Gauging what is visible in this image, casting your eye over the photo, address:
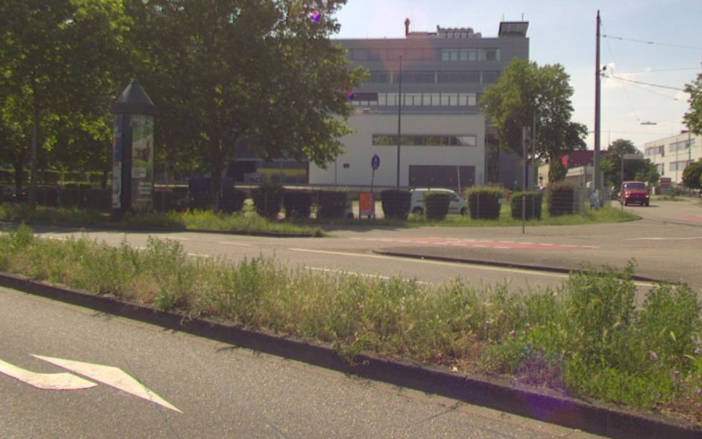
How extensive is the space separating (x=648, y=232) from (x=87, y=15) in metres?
24.1

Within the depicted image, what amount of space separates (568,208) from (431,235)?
12.4m

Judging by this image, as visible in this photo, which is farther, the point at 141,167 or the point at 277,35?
the point at 277,35

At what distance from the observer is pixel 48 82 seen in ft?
103

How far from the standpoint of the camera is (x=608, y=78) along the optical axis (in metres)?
36.9

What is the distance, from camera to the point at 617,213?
116 feet

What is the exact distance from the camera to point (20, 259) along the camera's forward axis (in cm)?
1128

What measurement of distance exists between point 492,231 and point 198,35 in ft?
64.5

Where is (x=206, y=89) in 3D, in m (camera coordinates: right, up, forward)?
(-6.87, 6.08, 35.39)

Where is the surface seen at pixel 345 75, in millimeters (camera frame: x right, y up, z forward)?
(-263, 7712, 40254)

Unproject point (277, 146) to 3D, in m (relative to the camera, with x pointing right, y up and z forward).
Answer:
(-3.73, 3.66, 37.59)

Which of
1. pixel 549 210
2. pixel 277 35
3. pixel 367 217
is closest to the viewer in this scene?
pixel 367 217

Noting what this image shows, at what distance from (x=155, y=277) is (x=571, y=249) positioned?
13116 mm

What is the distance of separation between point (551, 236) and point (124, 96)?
1931cm

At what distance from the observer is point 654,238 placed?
24.5 m

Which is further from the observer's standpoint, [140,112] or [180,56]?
[180,56]

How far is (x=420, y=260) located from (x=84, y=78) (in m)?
22.6

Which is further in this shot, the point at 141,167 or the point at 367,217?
the point at 367,217

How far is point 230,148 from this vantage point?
3583 cm

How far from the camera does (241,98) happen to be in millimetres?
43404

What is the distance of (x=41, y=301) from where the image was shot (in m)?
9.23

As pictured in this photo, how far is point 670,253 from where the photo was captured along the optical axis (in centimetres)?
1827

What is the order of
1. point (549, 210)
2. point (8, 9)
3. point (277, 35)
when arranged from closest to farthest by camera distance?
point (8, 9), point (549, 210), point (277, 35)
